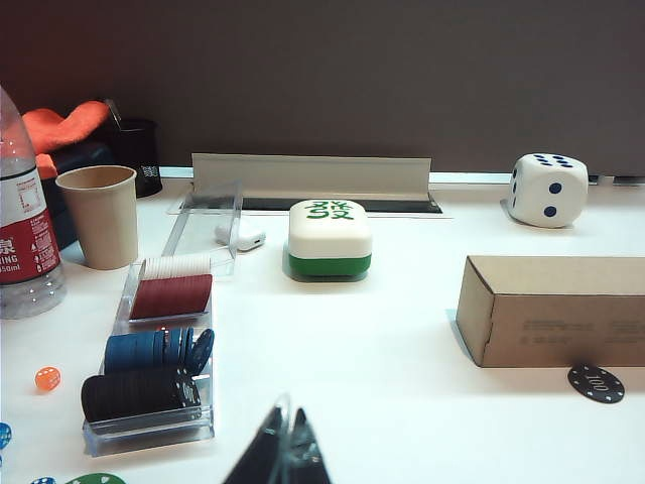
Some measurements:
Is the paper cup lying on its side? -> No, it is upright.
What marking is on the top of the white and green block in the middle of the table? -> It has a green character on its top face.
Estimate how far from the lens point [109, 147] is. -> About 603 mm.
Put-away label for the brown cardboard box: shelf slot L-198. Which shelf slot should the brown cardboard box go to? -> The brown cardboard box should go to shelf slot L-198.
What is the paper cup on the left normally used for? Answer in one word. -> Drinking
